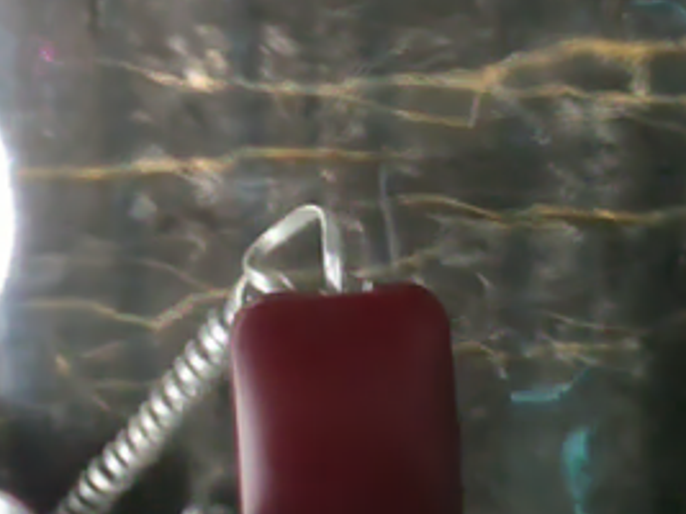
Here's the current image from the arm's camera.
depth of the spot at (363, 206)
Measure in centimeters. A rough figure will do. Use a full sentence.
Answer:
Relative to the camera, the spot at (363, 206) sits at a depth of 33 centimeters.
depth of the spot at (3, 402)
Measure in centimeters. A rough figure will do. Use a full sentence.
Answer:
Relative to the camera, the spot at (3, 402) sits at a depth of 37 centimeters.
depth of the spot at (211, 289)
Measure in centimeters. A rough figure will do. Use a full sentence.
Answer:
Relative to the camera, the spot at (211, 289) sits at a depth of 35 centimeters.
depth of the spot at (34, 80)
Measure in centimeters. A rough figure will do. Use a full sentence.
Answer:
Relative to the camera, the spot at (34, 80) sits at a depth of 34 centimeters.
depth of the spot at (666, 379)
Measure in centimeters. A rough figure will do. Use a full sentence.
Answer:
Relative to the camera, the spot at (666, 379) sits at a depth of 33 centimeters.
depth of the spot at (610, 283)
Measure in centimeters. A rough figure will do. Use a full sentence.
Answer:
Relative to the camera, the spot at (610, 283) sits at a depth of 32 centimeters.
